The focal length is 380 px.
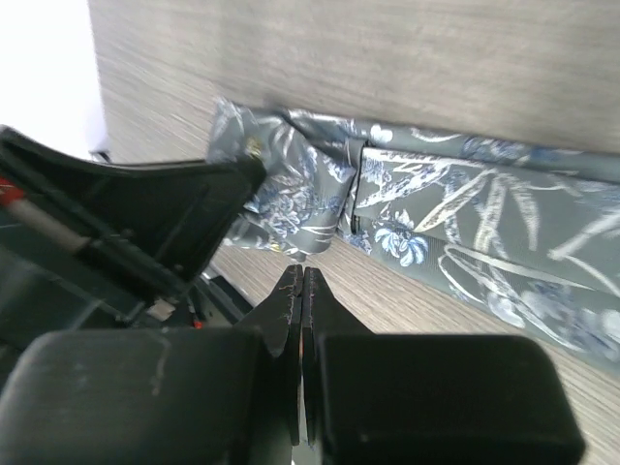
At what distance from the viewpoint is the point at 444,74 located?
14.7 centimetres

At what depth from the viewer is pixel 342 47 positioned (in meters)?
0.18

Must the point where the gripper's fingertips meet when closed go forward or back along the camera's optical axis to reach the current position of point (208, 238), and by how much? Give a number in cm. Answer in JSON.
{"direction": "forward", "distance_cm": 5.2}

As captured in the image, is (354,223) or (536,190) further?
(354,223)

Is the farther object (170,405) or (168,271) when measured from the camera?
(168,271)

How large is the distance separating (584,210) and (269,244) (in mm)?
159

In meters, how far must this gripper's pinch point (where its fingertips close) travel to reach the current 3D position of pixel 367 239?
0.06

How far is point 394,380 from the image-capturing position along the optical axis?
0.106ft

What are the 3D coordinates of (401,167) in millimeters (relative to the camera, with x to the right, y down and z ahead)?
(39, -28, 166)

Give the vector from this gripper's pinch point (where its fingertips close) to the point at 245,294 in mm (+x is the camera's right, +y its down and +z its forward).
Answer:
(-53, 35, 172)

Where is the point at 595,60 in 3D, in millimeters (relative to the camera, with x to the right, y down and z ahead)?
(85, -51, 113)

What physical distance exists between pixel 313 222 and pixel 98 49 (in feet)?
1.24

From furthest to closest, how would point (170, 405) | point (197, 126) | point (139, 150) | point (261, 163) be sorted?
point (139, 150) → point (197, 126) → point (261, 163) → point (170, 405)

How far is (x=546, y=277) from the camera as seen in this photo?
13.2 centimetres

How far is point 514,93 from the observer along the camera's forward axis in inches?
5.15

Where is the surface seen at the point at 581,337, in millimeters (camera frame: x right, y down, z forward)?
(95, 37, 131)

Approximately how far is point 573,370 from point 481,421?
0.14m

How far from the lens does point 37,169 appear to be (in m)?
0.14

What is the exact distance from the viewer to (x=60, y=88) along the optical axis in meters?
0.49

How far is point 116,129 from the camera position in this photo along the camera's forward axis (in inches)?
17.49

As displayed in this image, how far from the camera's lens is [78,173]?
15.5 cm

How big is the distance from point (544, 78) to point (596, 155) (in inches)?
1.17

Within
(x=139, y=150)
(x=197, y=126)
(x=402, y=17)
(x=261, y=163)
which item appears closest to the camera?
(x=402, y=17)

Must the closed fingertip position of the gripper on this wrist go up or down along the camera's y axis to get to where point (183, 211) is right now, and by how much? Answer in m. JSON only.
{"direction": "up", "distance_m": 0.028}

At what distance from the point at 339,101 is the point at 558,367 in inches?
5.90

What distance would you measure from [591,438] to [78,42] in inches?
23.93
